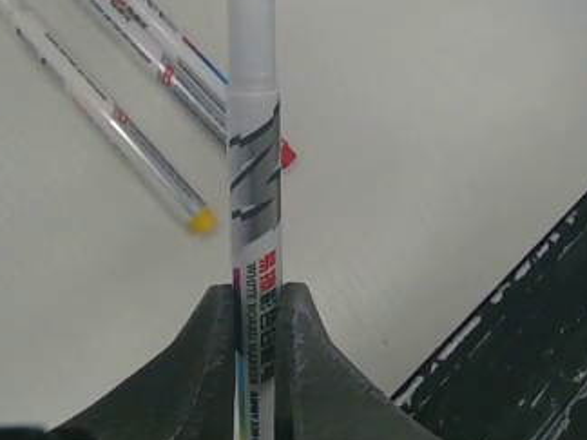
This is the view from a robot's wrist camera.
Q: how far away is point 461,8 from the camera in this shot
Reply in plain English.
A: The depth of point 461,8 is 33.5 cm.
Q: How far into the scene is point 160,114, counting from the camera? Reply in plain English.
A: The camera is separated from point 160,114 by 26.5 cm.
Q: Along the viewing direction, how far away is point 452,145? Reply in plain English.
A: Measured from the camera, point 452,145 is 32.3 cm away.
Q: Tell me the distance between the camera and point 529,100. Reply in plain English.
A: From the lens, point 529,100 is about 34.7 cm away.
